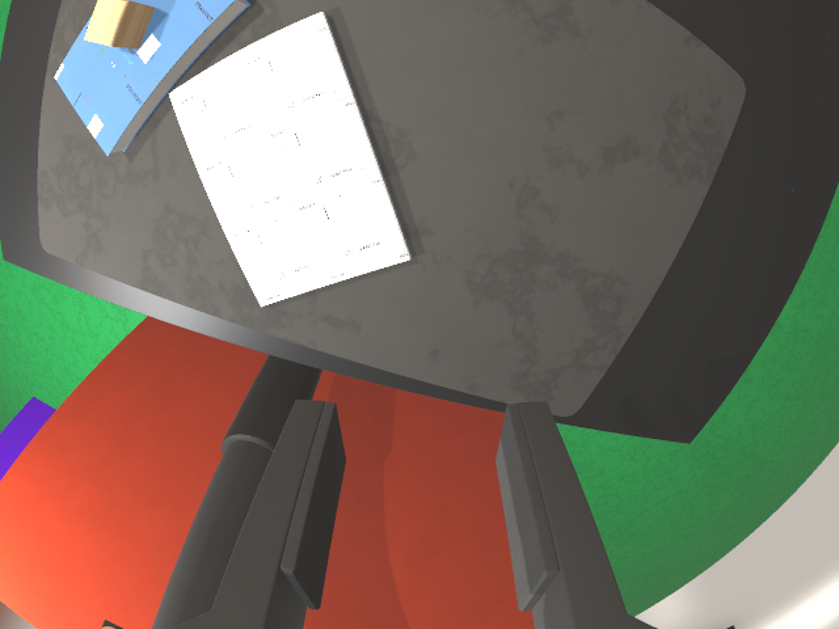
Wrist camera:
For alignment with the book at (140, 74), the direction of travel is left.
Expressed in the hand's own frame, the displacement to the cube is 21.6cm left, 16.7cm up and 17.8cm forward.
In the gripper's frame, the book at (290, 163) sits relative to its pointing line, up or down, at 3.4cm up.
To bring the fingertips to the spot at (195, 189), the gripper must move 19.5cm left, 2.0cm up and 23.9cm forward.
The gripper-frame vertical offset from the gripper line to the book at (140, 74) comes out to 12.9cm up.
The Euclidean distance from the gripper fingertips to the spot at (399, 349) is 27.8cm.
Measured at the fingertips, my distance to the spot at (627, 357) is 35.9cm.
